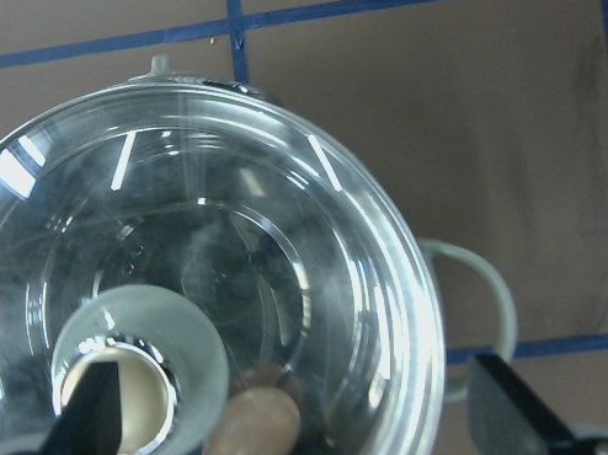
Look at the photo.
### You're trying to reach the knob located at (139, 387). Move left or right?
left

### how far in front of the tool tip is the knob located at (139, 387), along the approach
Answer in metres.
0.036

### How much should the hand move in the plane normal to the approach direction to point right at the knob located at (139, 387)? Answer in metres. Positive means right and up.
[-0.049, -0.024]

